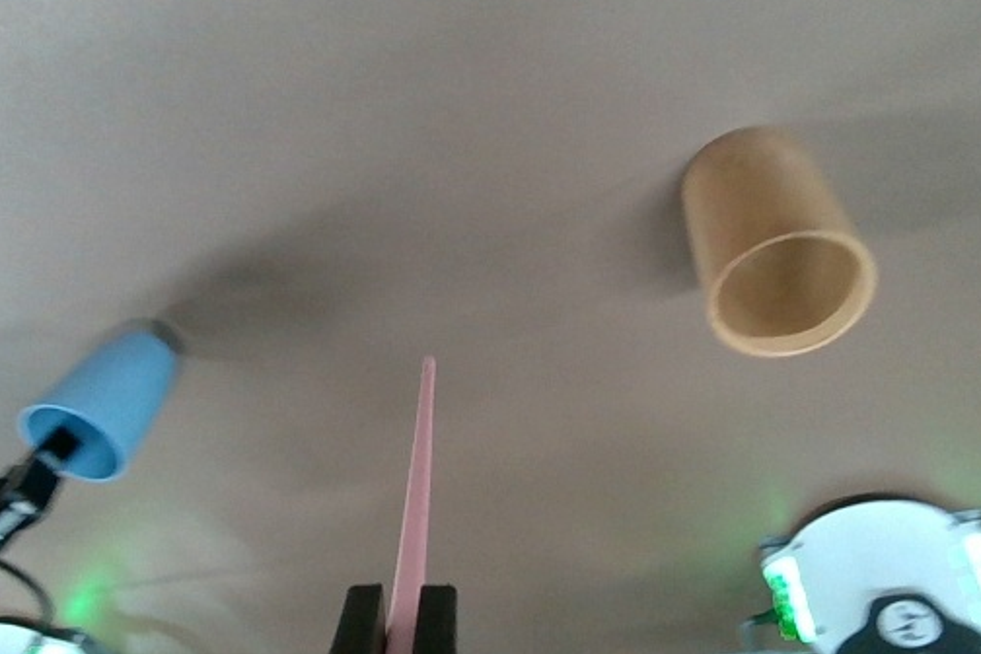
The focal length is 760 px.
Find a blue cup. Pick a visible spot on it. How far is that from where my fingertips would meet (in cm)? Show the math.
Where the fingertips would meet: pixel (402, 621), depth: about 16.4 cm
Blue cup: pixel (108, 401), depth: about 52.6 cm
Forward = object depth - fingertip depth = 52.6 - 16.4 = 36.2 cm
Right of the fingertips: about -23.0 cm
Down from the fingertips: about -2.2 cm
Distance = sqrt(forward^2 + right^2 + down^2) = sqrt(36.2^2 + (-23.0)^2 + (-2.2)^2) = 42.9 cm
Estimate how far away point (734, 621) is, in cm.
79.9
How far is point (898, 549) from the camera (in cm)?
61.6
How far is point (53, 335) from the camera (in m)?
0.654
